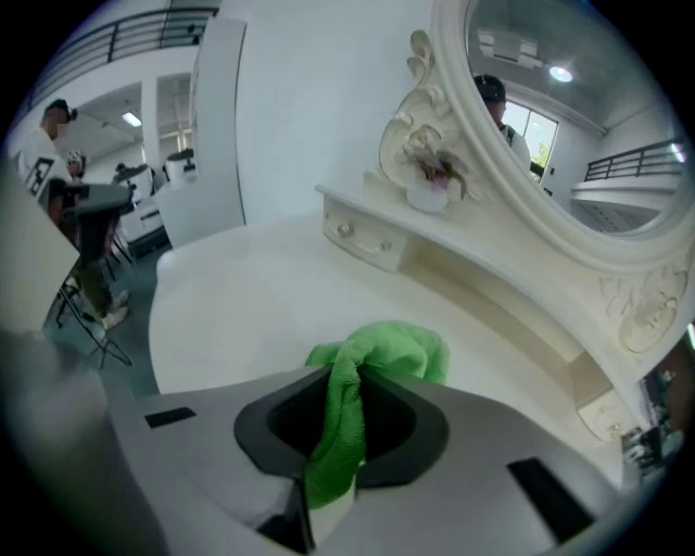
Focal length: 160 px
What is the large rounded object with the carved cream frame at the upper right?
A mirror
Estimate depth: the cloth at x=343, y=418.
approx. 8.4 centimetres
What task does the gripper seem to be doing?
It seems to be wiping down a cream dressing table with a green cloth.
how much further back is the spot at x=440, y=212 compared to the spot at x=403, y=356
approx. 9.6 centimetres
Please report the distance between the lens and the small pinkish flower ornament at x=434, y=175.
approx. 17.5 centimetres
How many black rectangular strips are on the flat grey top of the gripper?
Two
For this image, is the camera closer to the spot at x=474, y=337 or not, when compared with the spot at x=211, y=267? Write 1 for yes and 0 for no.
1
